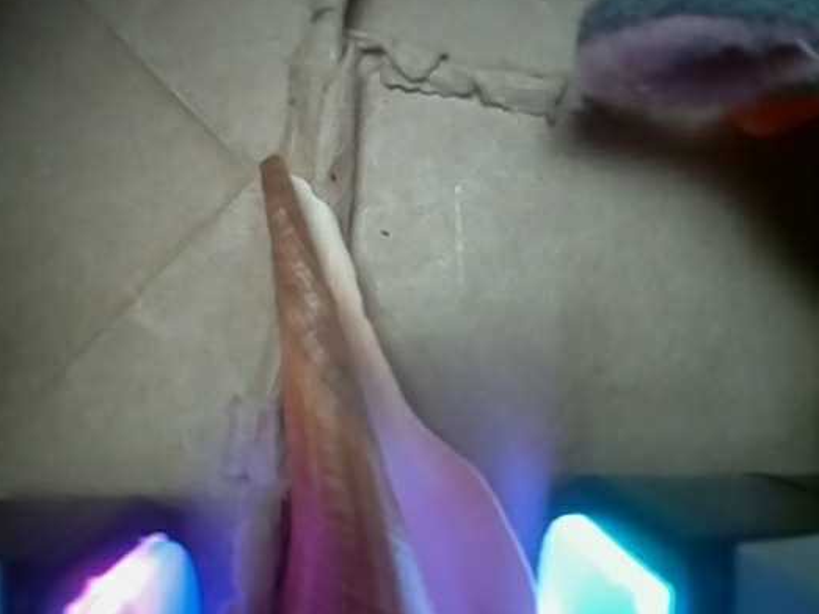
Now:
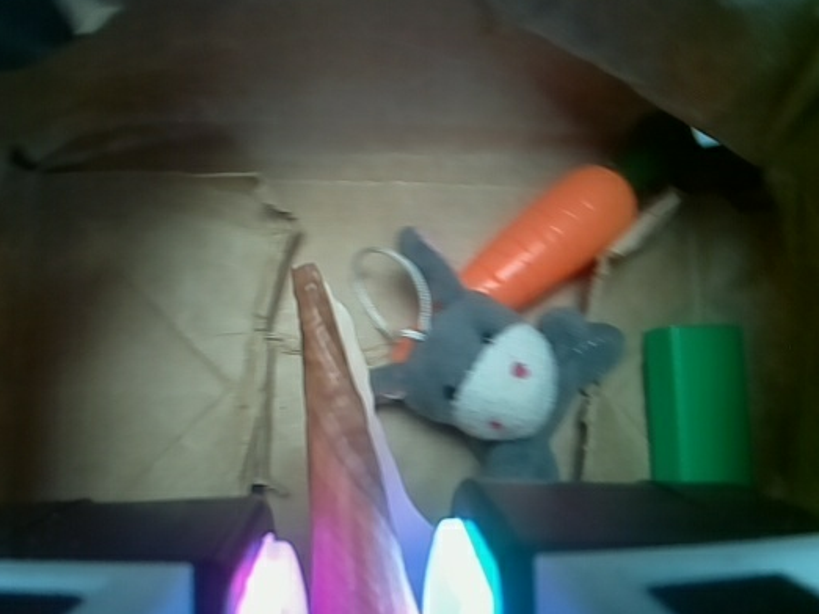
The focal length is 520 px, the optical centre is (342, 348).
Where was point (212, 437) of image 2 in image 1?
[204, 305]
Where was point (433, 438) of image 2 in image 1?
[789, 327]
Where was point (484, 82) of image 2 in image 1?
out of view
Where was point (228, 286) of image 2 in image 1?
out of view
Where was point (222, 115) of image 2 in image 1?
out of view
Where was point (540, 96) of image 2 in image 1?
out of view
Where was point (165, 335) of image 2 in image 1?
[97, 57]
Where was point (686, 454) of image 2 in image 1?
out of view
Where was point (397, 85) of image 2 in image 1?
out of view
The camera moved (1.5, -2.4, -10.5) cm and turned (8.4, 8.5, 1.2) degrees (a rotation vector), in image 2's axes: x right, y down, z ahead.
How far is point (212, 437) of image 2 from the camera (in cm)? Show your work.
Same point in image 1: (204, 305)
Lens distortion: small
Corrected for the turn = (204, 305) rotated by (-8.4, -8.5, -1.2) degrees = (117, 385)
Shift in x = 117 - 212 = -95 px
Pixels from centre = 117 - 342 = -225 px
Depth = (focal length * move right - pixels from centre * move ahead) / shift = (520 * 1.5 - (-225) * (-10.5)) / (-95) = (780 - 2362.5) / (-95) = -1582.5 / (-95) = 16.7 cm
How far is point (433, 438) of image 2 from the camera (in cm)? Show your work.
Same point in image 1: (789, 327)
Lens distortion: too large to triangulate
Depth by eye: about 17.0 cm
